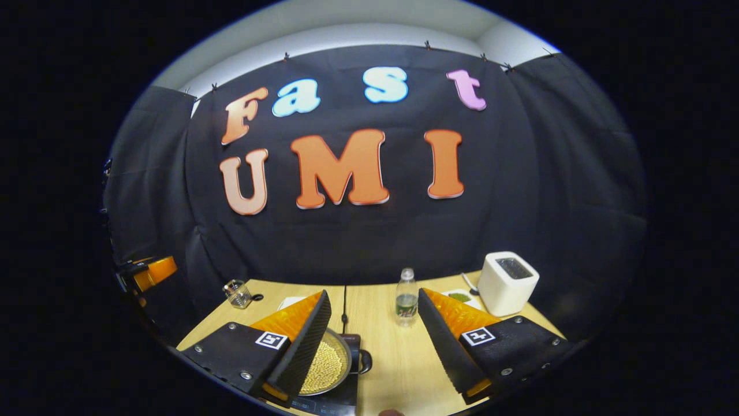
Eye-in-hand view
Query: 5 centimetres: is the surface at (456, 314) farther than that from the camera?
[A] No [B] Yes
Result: B
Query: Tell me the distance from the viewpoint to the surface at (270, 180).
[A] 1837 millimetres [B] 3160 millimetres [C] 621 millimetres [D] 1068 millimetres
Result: C
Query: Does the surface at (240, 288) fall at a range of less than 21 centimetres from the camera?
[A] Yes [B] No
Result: B
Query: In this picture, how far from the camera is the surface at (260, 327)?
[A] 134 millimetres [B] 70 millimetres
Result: B
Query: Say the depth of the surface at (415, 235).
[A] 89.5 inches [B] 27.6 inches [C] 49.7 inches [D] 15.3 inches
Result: B
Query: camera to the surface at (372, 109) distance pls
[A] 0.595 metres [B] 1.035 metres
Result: A
